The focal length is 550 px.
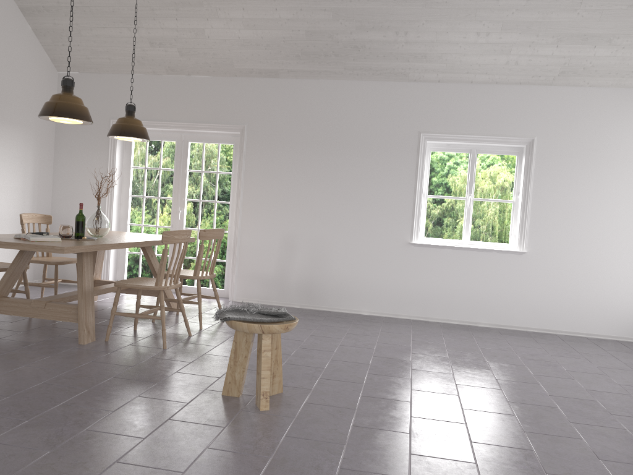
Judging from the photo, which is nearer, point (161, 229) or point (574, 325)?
point (574, 325)

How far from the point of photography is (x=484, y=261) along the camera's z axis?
19.7ft

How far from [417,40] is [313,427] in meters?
4.24

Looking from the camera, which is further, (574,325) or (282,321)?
(574,325)

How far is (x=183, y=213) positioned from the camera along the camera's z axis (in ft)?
22.3

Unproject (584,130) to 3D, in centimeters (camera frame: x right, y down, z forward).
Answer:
(283, -113, 579)

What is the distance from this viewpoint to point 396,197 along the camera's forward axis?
6153 millimetres

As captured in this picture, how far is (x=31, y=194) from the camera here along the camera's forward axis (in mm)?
6526

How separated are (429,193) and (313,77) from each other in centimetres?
188

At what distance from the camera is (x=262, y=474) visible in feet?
7.51

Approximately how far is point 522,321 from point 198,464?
454cm

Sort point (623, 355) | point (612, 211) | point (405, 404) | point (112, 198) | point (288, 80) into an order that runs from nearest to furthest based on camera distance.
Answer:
point (405, 404)
point (623, 355)
point (612, 211)
point (288, 80)
point (112, 198)

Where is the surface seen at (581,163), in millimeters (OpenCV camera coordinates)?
(2806, -782, 5806)

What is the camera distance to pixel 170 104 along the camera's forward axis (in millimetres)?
6590

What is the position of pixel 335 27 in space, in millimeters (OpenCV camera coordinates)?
(201, -2165, 5655)

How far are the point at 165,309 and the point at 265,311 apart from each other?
5.39 ft

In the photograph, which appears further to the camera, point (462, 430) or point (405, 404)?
point (405, 404)

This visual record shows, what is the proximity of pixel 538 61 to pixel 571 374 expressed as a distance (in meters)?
3.18

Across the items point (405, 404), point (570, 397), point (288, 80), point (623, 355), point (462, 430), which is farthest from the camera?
point (288, 80)

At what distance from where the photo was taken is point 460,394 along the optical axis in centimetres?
355

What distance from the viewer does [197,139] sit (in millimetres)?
6750

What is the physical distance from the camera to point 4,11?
589 cm

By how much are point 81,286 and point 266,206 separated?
260cm
